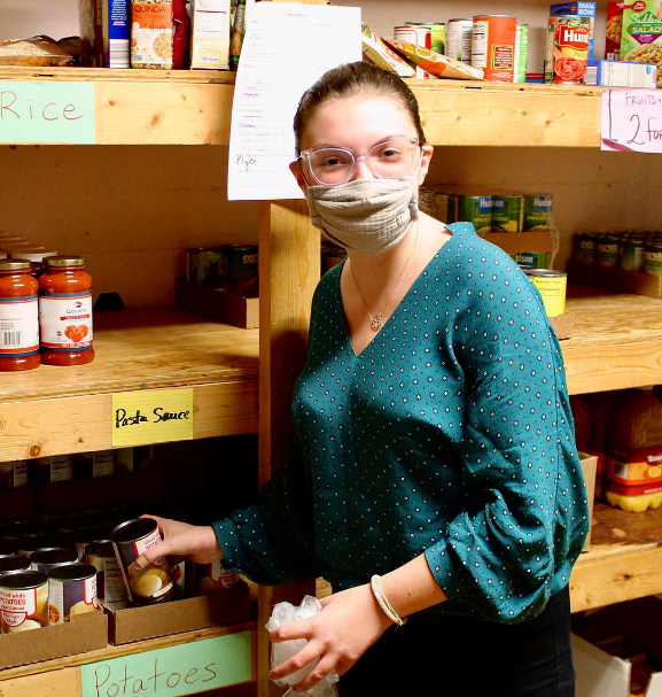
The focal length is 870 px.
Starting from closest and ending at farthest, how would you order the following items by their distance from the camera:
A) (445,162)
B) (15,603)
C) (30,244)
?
1. (15,603)
2. (30,244)
3. (445,162)

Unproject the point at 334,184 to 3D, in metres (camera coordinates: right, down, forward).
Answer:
(0.00, -0.20, 1.04)

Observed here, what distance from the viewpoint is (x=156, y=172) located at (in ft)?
5.98

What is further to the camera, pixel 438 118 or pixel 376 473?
pixel 438 118

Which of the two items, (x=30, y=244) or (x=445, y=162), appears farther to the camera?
(x=445, y=162)

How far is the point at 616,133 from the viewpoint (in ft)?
4.93

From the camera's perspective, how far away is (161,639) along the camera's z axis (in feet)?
4.39

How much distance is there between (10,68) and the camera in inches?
43.6

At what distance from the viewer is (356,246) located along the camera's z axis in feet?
3.52

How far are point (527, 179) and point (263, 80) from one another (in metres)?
1.16

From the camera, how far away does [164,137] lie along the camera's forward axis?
118 centimetres

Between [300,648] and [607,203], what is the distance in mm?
1648

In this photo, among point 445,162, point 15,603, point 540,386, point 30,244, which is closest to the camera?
point 540,386

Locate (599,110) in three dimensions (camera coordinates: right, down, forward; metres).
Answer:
(0.46, -0.41, 1.48)

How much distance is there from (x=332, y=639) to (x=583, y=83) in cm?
120

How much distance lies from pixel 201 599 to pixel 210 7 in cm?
89

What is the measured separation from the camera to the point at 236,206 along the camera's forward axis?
1.92 meters

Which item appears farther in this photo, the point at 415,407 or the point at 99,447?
the point at 99,447

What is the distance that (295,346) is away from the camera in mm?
1354

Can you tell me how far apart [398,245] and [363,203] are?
0.33 ft

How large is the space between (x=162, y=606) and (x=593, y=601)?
0.83 m

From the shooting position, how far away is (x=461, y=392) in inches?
40.5

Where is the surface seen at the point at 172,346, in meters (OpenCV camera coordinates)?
(-0.28, 0.00, 1.51)
